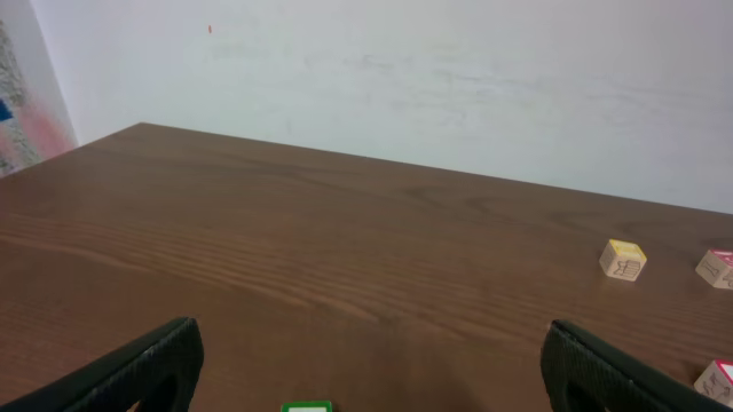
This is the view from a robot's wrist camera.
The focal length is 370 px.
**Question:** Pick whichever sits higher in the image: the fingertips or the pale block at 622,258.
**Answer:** the pale block at 622,258

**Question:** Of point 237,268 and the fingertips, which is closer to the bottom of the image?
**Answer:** the fingertips

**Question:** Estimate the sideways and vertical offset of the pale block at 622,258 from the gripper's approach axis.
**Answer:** right: 26.5 centimetres / down: 14.5 centimetres

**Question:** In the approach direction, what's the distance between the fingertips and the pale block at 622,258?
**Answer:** approx. 25.3 centimetres

